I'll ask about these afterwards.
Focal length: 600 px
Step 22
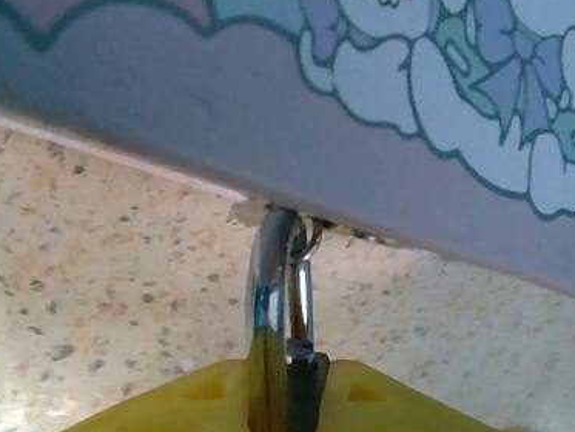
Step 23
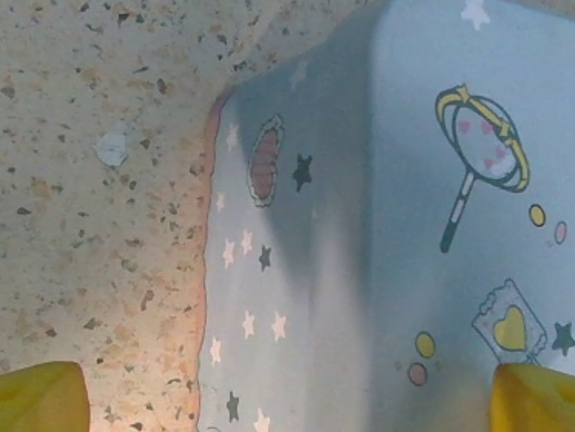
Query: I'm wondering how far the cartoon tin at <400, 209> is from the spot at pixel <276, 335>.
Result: 3.5 cm.
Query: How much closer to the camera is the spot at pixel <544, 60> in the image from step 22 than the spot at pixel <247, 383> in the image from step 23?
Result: 4.0 cm.
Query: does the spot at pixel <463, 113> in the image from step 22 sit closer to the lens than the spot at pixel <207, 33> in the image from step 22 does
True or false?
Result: False.
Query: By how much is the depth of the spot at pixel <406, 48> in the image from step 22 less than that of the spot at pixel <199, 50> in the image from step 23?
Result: 8.9 cm.
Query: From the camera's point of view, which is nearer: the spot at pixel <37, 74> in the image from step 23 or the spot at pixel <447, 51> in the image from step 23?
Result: The spot at pixel <447, 51> in the image from step 23.
